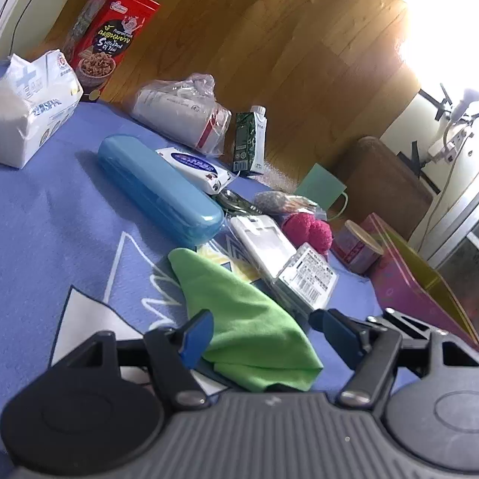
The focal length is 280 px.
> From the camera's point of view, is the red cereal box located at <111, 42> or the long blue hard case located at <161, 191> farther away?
Of the long blue hard case located at <161, 191> and the red cereal box located at <111, 42>, the one sitting further away is the red cereal box.
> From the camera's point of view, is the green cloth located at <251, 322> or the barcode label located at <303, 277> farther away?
Of the barcode label located at <303, 277> and the green cloth located at <251, 322>, the one sitting further away is the barcode label.
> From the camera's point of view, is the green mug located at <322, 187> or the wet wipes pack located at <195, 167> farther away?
Of the wet wipes pack located at <195, 167> and the green mug located at <322, 187>, the one sitting further away is the green mug.
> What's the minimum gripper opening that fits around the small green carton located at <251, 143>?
Width-wise, the small green carton located at <251, 143> comes in at 5.7 cm.
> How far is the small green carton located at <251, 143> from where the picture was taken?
The estimated depth of the small green carton located at <251, 143> from the camera is 46.1 cm.
